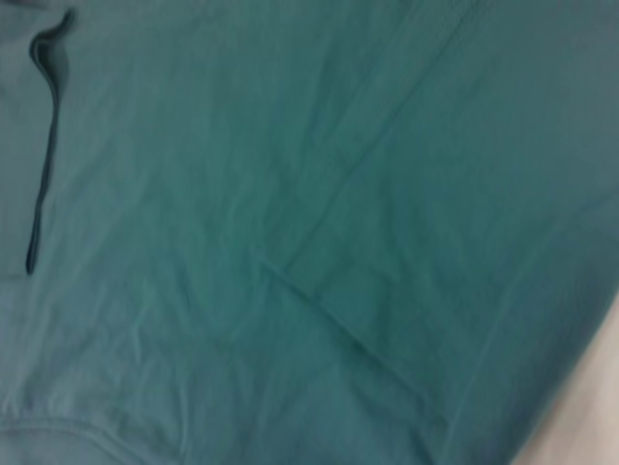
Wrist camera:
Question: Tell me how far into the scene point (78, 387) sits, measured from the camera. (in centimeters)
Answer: About 31.1 centimeters

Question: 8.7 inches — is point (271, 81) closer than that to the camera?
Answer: No

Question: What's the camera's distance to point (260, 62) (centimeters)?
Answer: About 29.5 centimeters

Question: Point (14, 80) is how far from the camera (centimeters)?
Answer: About 39.9 centimeters

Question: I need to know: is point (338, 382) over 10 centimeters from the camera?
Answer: Yes

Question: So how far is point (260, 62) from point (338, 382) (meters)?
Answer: About 0.161 meters

